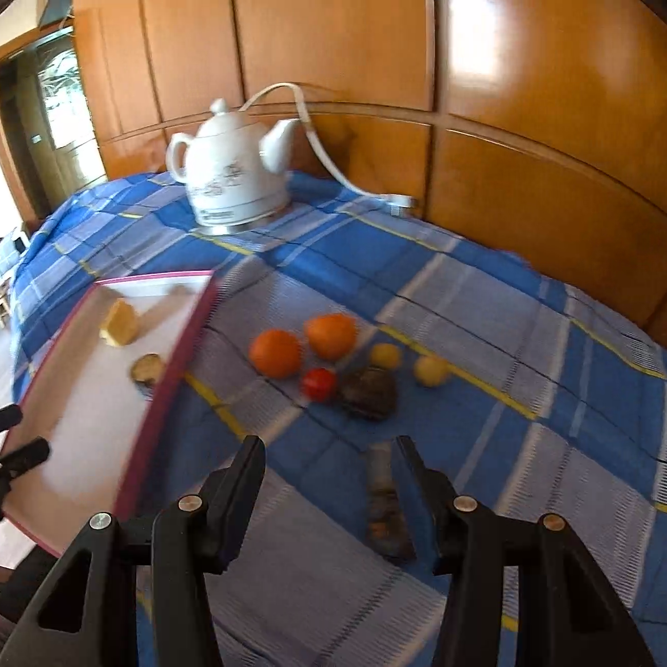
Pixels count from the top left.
**Sweeping across the picture rightward, which of the orange at pixel x=275, y=353 or the yellow fruit at pixel x=386, y=355 gets touched first?**
the orange

**After a left-right flip of the image, is the yellow fruit at pixel x=386, y=355 to the left or right of the orange at pixel x=275, y=353?**
left

